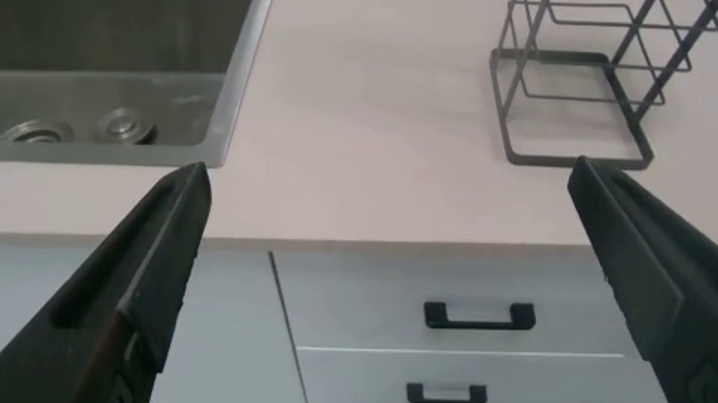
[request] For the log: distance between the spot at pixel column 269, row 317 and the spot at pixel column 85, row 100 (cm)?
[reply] 51.3 centimeters
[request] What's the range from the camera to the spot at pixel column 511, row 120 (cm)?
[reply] 45.6 centimeters
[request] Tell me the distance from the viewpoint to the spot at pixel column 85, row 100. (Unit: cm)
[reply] 75.8 centimeters
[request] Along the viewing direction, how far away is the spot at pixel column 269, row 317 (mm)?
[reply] 487 millimeters
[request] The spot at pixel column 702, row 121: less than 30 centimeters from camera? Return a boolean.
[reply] false
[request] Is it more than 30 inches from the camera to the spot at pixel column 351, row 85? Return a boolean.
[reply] false
